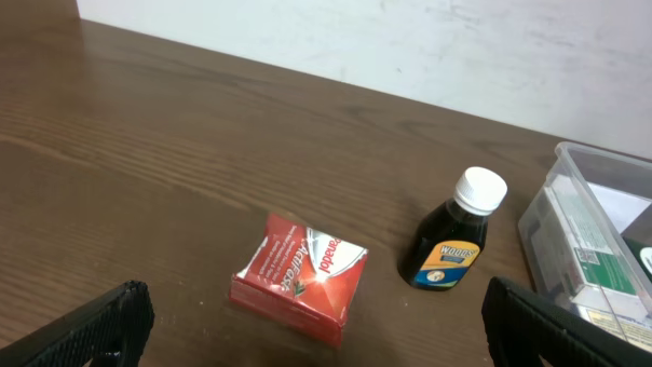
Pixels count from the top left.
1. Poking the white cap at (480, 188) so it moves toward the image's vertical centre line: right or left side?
right
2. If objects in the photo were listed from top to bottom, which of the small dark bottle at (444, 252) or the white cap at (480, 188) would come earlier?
the white cap
